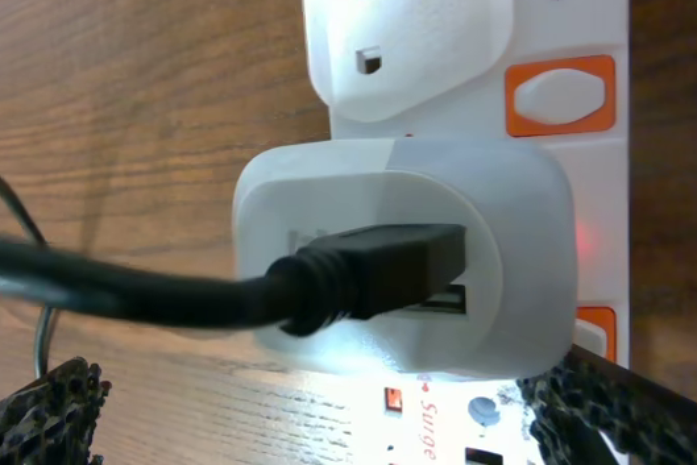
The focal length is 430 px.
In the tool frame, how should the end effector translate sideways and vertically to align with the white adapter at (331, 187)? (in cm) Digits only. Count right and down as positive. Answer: [0.7, -4.4]
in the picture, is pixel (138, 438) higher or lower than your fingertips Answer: Lower
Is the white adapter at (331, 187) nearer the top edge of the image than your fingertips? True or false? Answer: True
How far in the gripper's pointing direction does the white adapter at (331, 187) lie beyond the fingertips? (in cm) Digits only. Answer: 0.5
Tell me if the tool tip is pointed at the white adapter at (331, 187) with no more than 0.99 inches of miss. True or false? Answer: False
